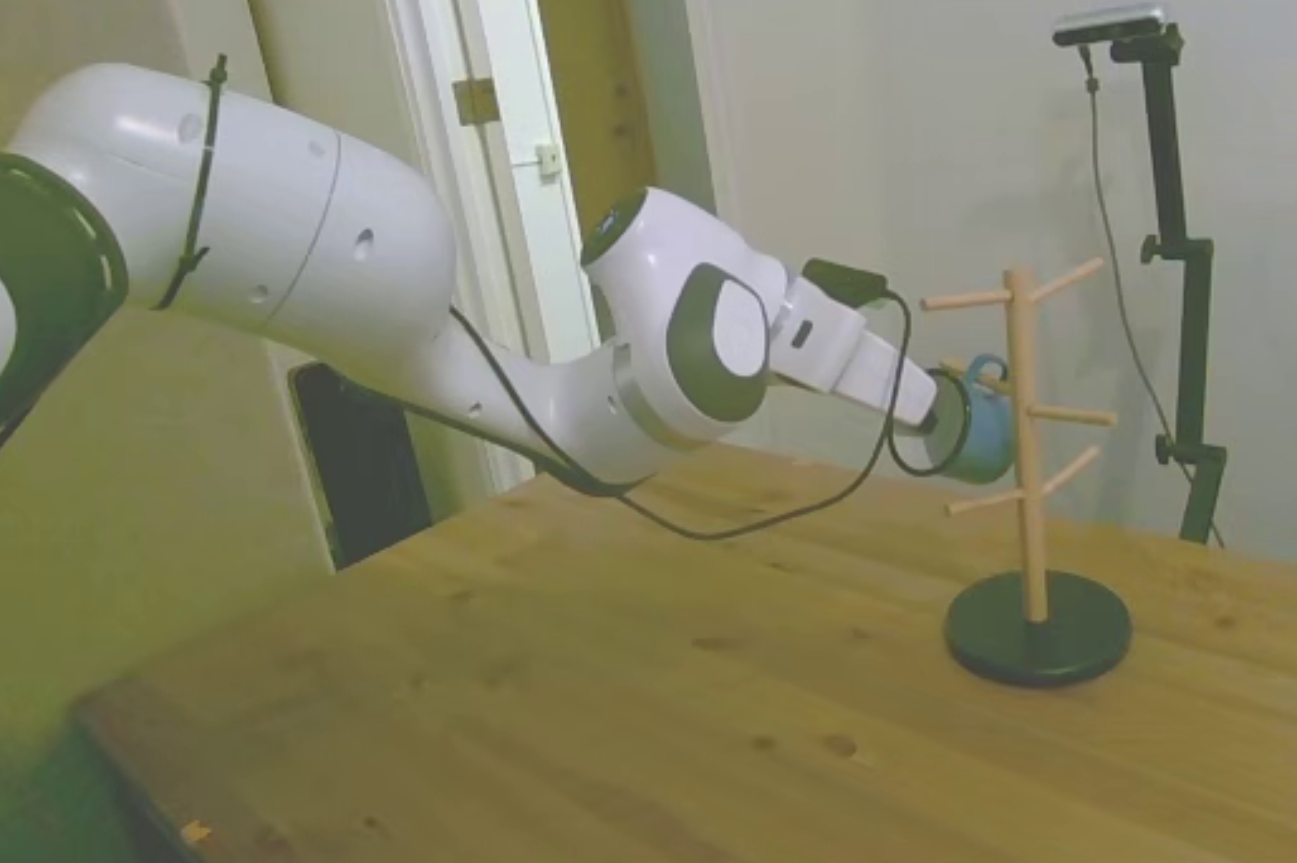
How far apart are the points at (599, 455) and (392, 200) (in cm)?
24.0
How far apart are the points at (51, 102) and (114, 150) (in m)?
0.040
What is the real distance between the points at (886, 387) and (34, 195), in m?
0.496
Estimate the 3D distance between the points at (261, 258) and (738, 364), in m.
0.281
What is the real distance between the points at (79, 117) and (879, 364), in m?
0.477
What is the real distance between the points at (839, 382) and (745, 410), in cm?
9.6
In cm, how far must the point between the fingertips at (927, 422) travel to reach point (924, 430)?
1.2
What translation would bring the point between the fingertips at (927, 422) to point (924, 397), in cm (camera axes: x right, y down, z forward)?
-2.1, -3.4, -14.2
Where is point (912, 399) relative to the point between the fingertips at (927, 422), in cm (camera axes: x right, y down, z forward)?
-3.1, -3.2, -14.7
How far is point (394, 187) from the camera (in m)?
0.495
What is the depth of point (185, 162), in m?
0.429
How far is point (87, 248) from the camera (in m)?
0.387
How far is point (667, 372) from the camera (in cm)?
61.2
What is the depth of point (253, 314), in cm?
46.7
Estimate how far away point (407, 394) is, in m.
0.588
